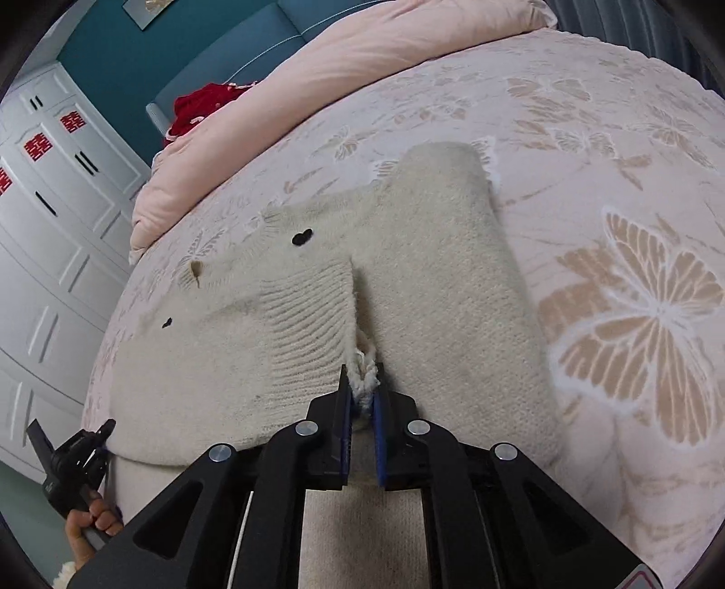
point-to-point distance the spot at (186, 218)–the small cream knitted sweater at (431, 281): 787 mm
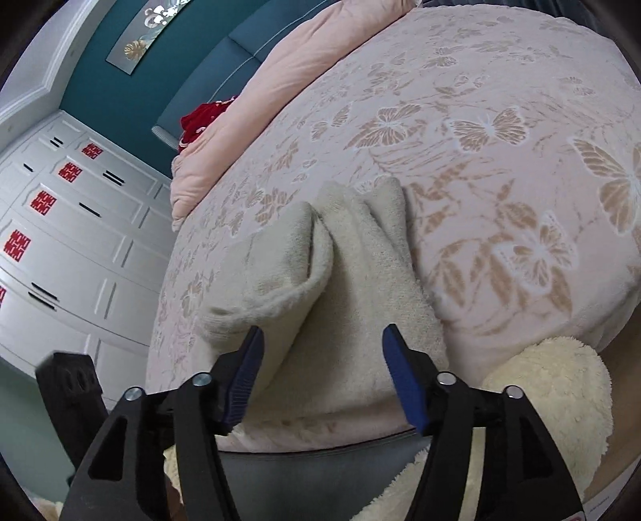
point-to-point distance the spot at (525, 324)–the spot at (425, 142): 247 mm
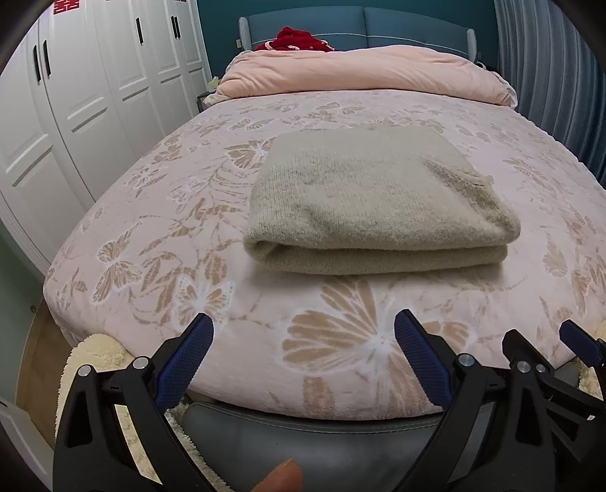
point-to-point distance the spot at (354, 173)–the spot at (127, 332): 269 mm
